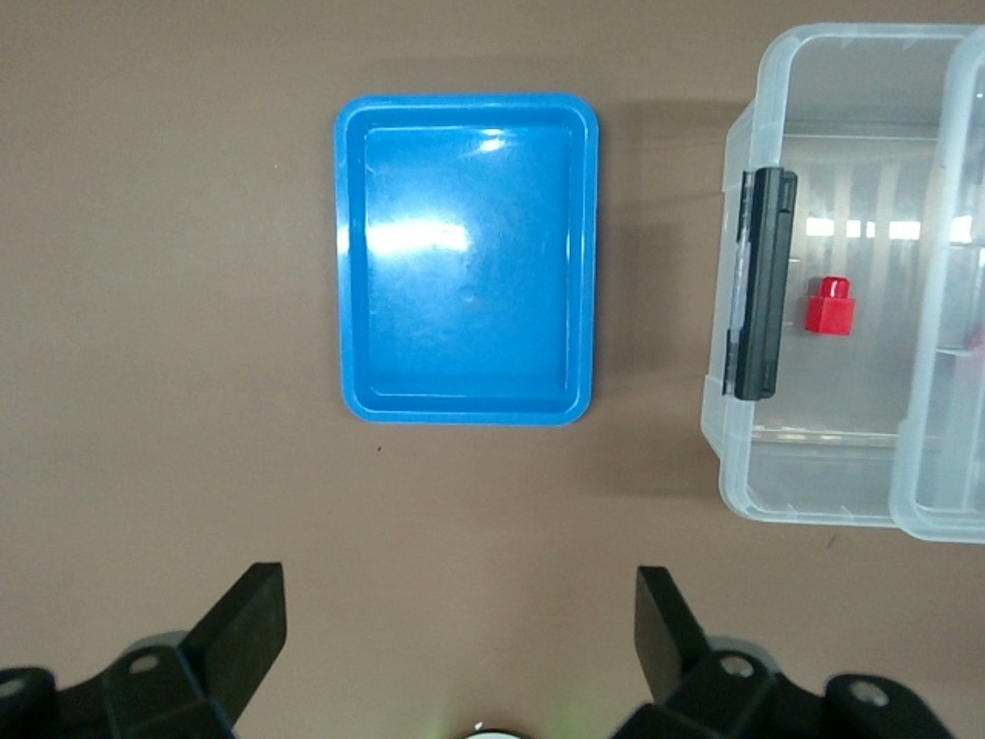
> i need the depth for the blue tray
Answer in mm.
633
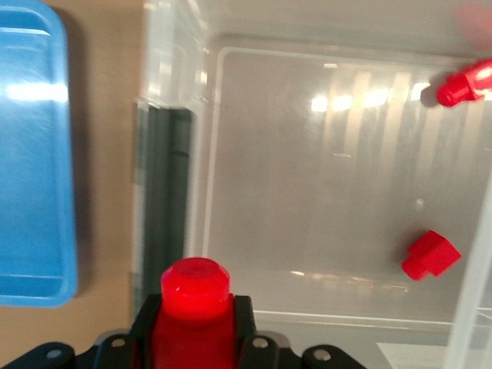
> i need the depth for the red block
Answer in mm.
127
